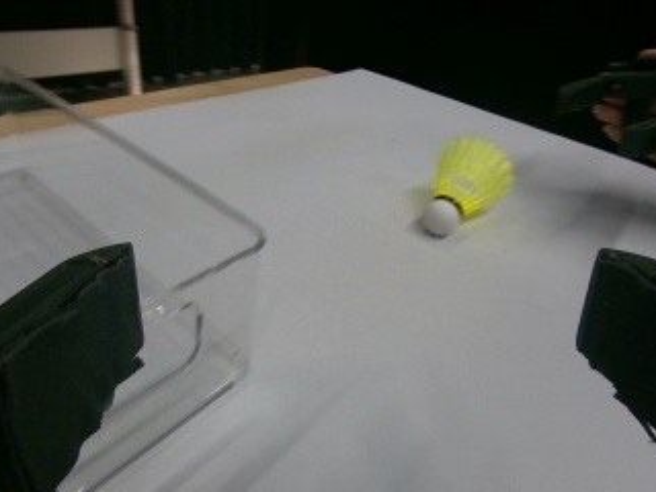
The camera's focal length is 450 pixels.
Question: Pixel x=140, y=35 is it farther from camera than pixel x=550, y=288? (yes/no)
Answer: yes

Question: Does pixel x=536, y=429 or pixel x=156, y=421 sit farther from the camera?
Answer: Pixel x=536, y=429 is more distant.

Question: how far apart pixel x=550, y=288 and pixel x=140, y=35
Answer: Around 172.0 centimeters.

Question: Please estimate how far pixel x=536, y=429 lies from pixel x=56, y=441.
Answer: My estimate is 21.5 centimeters.

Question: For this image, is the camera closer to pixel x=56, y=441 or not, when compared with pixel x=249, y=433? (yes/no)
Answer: yes

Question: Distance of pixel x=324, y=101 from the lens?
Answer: It's about 56.2 centimeters away.

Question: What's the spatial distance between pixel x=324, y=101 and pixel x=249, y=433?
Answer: The distance is about 45.8 centimeters.

